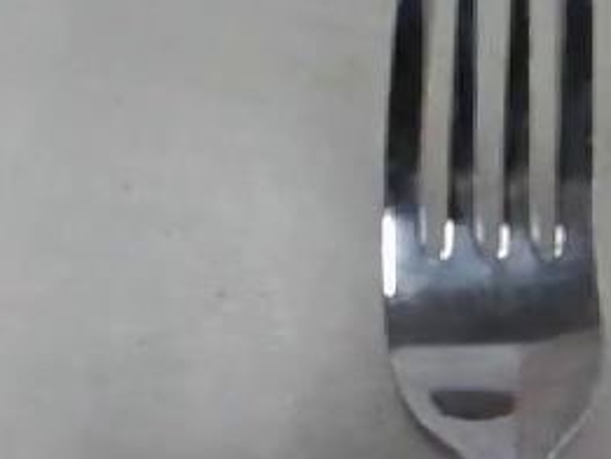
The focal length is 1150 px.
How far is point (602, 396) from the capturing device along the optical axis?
12.6 cm

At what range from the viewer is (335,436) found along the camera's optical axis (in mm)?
126

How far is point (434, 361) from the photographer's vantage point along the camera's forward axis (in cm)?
12.6

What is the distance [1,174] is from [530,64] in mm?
61

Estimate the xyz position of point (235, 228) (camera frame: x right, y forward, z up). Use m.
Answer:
(-0.008, 0.130, 0.000)

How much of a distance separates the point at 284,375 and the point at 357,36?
0.131 feet

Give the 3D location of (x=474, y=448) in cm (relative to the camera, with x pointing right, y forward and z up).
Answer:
(1.8, 12.4, -2.4)

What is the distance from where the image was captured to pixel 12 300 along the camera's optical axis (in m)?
0.129

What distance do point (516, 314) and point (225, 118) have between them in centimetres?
3.9

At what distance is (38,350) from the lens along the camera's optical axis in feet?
0.421

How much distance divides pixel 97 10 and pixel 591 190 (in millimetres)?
59

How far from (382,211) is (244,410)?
0.027 metres

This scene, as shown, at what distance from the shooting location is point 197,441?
0.413 feet

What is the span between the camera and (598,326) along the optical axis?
0.416 feet

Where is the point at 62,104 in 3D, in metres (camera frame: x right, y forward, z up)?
(-0.027, 0.134, 0.014)

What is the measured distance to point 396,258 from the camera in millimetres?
129

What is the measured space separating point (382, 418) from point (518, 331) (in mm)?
18

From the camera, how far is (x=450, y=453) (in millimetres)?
125
